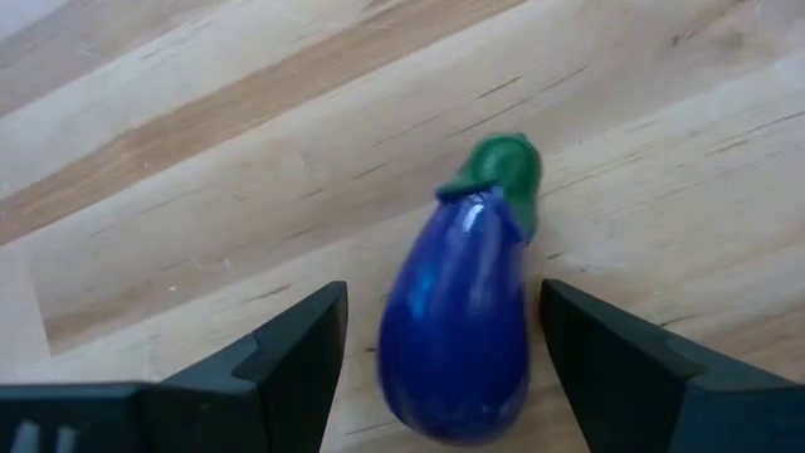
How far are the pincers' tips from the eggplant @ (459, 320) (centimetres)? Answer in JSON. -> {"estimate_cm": 2.3}
